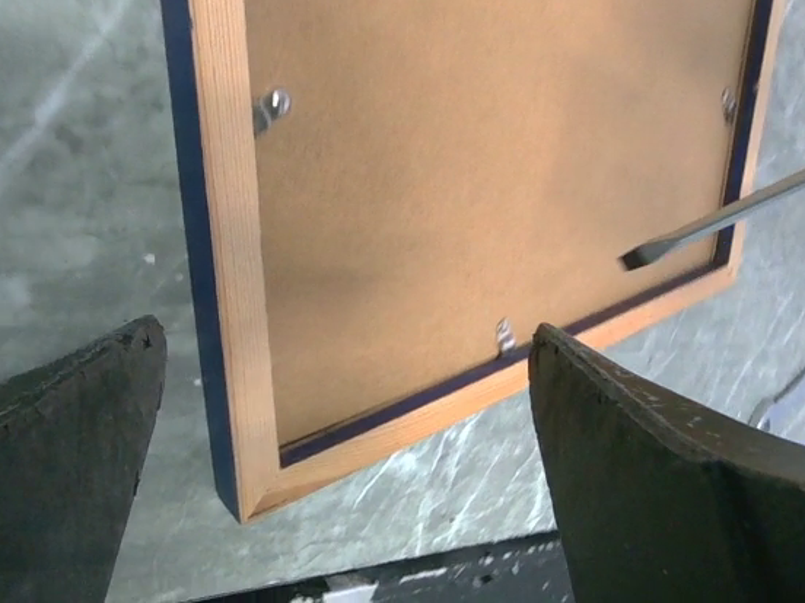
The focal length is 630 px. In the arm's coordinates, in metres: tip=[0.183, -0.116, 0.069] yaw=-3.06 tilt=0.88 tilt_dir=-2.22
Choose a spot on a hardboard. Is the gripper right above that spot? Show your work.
Hardboard: pixel (516, 50)
Spot straight below the gripper: (258, 286)
Gap right in the picture ≈ 0.113 m
Gap up in the picture ≈ 0.069 m
Picture right, in the arm's axes = (cos(yaw), sin(yaw)) = (cos(-3.06), sin(-3.06)) = (-0.997, -0.082)
Picture up, in the arm's axes = (-sin(yaw), cos(yaw)) = (0.082, -0.997)
Move = gap right × picture right + gap up × picture up = 0.113 × (-0.997, -0.082) + 0.069 × (0.082, -0.997) = (-0.107, -0.078) m
Target = tip + move = (0.183, -0.116) + (-0.107, -0.078) = (0.076, -0.194) m
Distance to move = √((-0.107)² + (-0.078)²) = 0.132 m
Lined up (within 0.02 m)? 0.132 ≥ 0.02, so no
